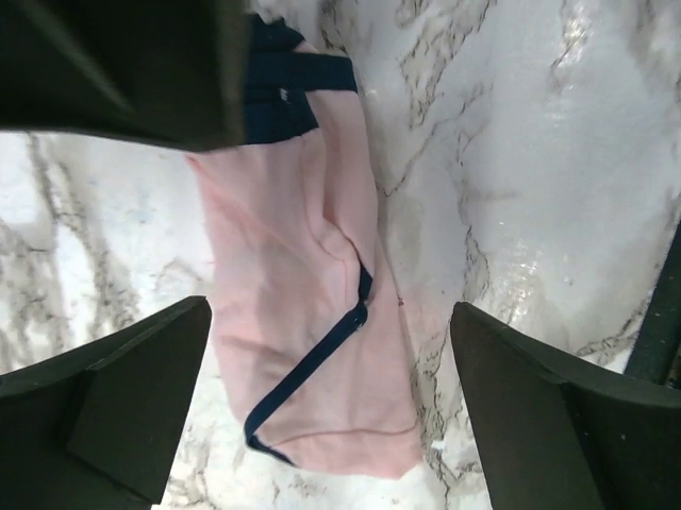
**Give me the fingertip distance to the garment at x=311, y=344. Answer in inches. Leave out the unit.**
2.2

